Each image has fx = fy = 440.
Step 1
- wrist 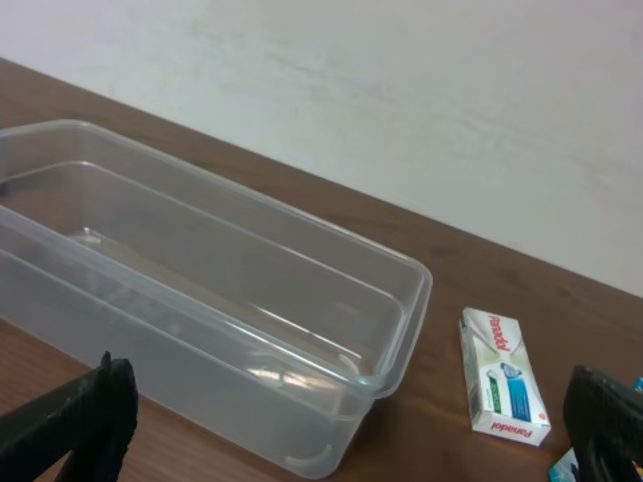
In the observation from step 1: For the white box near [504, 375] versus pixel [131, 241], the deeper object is pixel [131, 241].
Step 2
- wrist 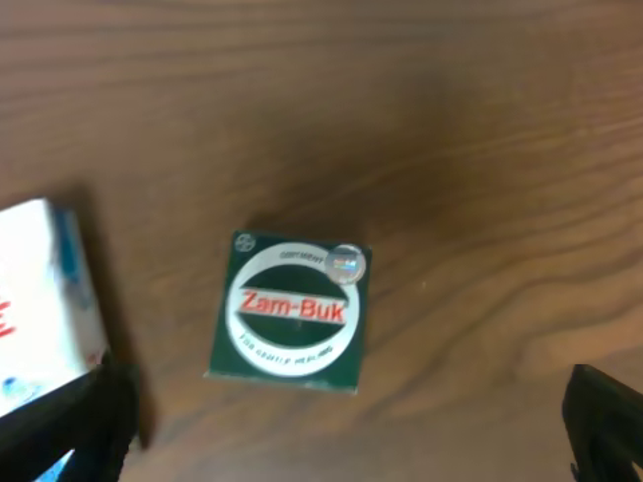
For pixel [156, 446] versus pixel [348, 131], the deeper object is pixel [348, 131].
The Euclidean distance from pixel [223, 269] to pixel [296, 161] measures seven centimetres.
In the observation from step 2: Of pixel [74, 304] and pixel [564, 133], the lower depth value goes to pixel [74, 304].
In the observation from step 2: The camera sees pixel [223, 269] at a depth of twenty-one centimetres.
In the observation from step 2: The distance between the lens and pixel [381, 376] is twenty centimetres.
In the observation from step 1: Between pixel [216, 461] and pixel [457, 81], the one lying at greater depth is pixel [457, 81].
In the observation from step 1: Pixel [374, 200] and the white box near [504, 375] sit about thirty-three centimetres from each other.
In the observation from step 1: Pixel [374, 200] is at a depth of sixty-one centimetres.
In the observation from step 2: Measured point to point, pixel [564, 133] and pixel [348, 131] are twelve centimetres apart.
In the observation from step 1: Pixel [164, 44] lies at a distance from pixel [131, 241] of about thirty-six centimetres.
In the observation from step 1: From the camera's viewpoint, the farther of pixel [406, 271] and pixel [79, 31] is pixel [79, 31].
